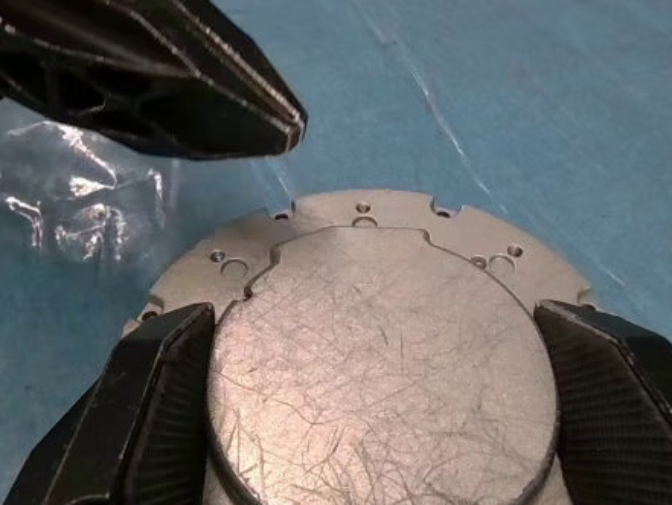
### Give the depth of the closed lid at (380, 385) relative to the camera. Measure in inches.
3.5 inches.

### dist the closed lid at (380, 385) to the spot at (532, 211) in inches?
3.8 inches.

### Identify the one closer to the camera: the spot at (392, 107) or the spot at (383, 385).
The spot at (383, 385).

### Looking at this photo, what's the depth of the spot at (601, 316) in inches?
3.6 inches.

